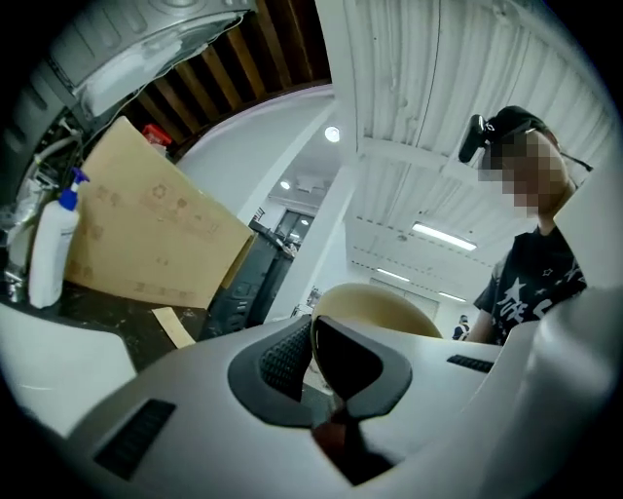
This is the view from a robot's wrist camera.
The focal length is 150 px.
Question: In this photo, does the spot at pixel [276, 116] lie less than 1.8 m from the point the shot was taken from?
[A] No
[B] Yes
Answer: [B]

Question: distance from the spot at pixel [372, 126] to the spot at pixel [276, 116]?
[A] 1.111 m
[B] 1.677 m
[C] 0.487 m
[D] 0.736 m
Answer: [A]

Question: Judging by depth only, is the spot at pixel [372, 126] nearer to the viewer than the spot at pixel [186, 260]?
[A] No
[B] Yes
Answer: [A]

